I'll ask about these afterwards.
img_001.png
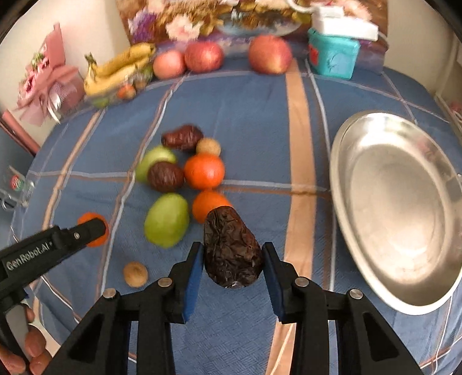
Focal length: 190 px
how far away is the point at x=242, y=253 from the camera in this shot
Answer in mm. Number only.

104

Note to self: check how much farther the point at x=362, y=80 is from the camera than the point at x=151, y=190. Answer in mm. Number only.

46

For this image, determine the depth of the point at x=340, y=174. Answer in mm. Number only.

148

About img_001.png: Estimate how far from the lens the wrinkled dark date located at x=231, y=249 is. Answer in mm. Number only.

106

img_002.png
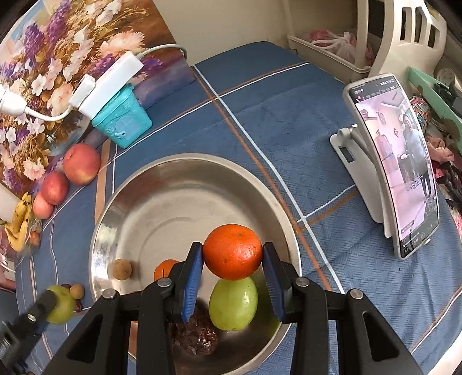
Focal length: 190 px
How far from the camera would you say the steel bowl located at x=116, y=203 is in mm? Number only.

196

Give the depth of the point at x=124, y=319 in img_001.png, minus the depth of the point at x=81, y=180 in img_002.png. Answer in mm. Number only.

-197

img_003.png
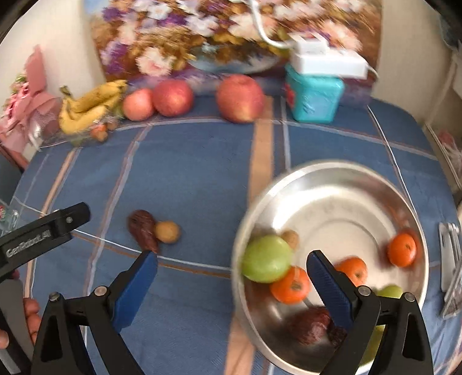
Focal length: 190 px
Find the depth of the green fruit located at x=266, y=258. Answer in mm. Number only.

132

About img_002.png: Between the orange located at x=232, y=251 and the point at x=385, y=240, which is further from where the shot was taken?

point at x=385, y=240

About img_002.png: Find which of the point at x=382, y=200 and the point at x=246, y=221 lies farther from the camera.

point at x=246, y=221

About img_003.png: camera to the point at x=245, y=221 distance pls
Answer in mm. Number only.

168

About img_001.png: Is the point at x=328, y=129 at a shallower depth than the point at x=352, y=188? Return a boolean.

false

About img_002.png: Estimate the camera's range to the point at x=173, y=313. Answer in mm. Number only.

58

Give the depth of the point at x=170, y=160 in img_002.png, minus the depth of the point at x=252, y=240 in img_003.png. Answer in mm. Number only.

26

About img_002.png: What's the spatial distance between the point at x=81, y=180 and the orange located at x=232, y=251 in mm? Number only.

308

